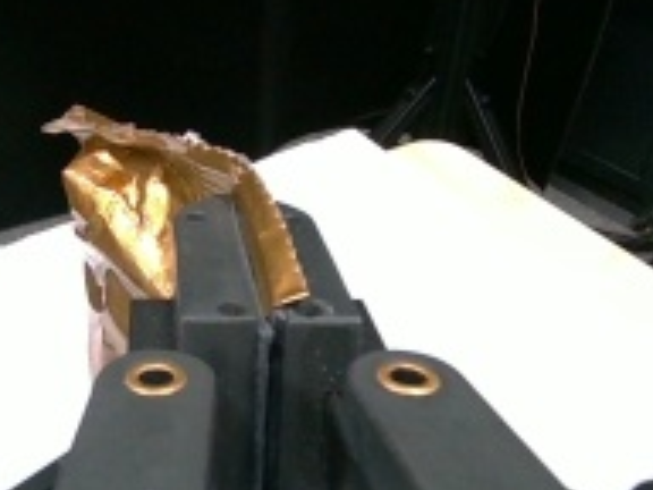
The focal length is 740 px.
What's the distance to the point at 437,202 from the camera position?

The point at 437,202 sits about 451 mm away.

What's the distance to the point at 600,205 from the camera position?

The point at 600,205 sits about 1677 mm away.

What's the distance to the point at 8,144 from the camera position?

The point at 8,144 sits about 1151 mm away.

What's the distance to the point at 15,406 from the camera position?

The point at 15,406 sits about 299 mm away.

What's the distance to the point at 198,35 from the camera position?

The point at 198,35 sits about 1239 mm away.

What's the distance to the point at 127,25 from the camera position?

The point at 127,25 sits about 1152 mm away.

